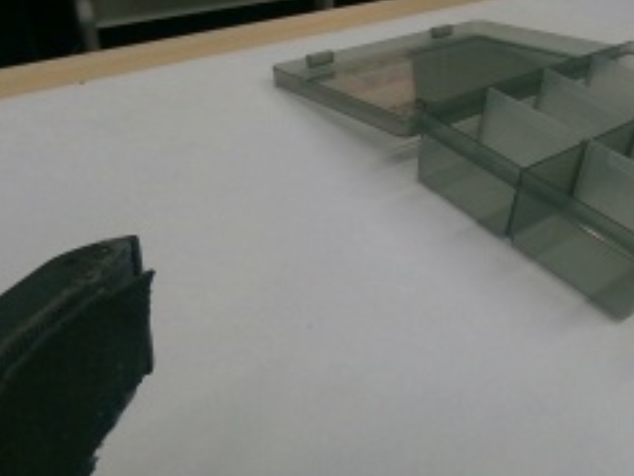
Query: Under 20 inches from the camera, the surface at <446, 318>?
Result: Yes.
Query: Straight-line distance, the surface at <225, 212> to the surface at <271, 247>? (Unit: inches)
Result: 1.4 inches.
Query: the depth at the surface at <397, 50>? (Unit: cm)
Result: 43.6 centimeters.
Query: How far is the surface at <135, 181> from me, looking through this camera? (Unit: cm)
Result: 30.7 centimeters.
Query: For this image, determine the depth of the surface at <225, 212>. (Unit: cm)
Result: 28.7 centimeters.
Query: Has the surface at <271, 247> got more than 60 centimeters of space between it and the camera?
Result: No.
